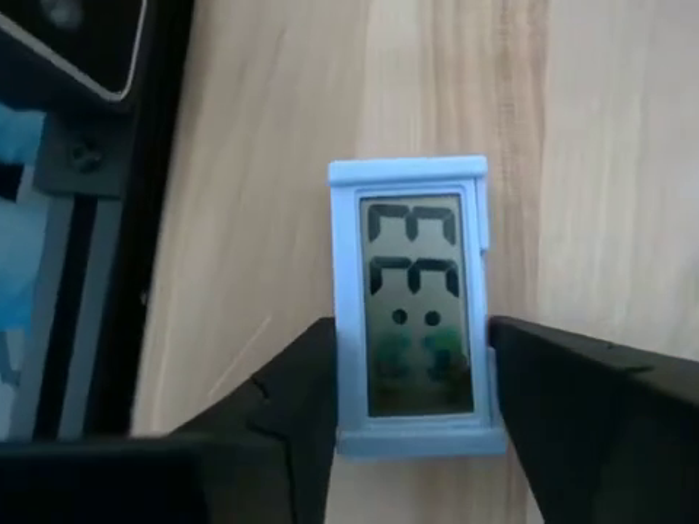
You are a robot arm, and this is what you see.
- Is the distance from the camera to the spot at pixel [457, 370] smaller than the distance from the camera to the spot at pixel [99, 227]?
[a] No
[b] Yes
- b
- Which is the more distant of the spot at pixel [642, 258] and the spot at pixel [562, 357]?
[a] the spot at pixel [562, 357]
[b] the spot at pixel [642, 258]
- b
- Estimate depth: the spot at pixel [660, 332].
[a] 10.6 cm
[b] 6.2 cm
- a
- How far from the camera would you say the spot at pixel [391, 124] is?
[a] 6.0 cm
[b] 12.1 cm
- b
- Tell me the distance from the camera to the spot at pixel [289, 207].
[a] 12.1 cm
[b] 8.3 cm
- a
